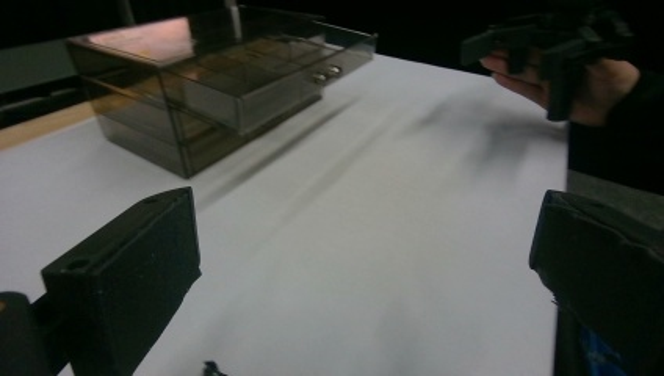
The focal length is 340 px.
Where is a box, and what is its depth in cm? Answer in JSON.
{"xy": [162, 77], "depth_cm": 26.1}
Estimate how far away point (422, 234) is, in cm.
27.6
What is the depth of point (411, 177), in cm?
33.8
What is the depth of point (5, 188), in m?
0.302
